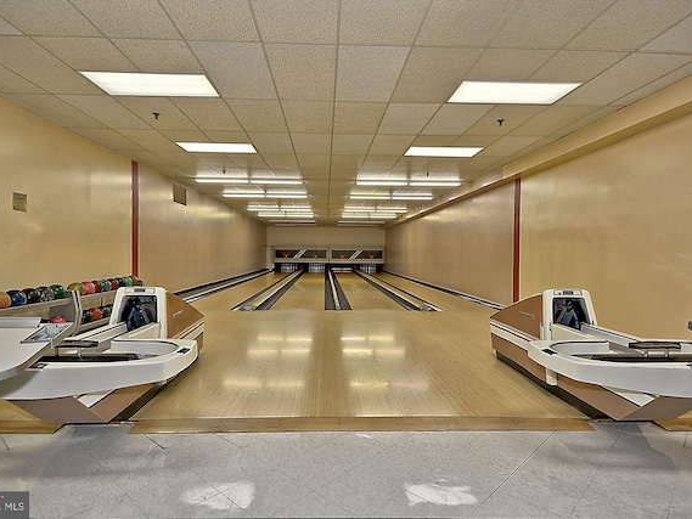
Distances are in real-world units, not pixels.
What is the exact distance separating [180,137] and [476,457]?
4.74 meters

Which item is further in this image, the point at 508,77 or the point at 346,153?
the point at 346,153

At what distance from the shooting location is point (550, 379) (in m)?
2.78

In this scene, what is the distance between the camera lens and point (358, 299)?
27.1 ft

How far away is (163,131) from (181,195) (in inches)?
150

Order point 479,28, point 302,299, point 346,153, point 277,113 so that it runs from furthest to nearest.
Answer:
point 302,299 → point 346,153 → point 277,113 → point 479,28

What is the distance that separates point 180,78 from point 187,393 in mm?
2587

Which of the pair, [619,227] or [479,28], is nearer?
[479,28]

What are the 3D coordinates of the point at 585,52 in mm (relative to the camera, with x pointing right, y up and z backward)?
(1774, 1535, -2870)

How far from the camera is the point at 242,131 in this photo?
4.53 metres

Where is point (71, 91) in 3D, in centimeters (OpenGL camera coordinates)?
(-256, 156, -345)

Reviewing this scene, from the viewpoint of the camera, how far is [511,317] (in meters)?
3.56

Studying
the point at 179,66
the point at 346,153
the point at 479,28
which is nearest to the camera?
the point at 479,28

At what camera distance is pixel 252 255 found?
15.7 metres

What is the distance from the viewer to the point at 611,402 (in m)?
2.28

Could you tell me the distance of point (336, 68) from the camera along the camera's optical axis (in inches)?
120

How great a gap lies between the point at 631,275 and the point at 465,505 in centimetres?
364

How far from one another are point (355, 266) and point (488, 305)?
1343 centimetres

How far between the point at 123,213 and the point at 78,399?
465cm

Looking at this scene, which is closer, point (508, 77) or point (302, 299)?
point (508, 77)

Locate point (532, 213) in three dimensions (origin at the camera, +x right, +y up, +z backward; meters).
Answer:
(2.97, 0.74, -6.16)

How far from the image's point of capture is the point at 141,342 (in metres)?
2.39

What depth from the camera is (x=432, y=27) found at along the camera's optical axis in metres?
2.51
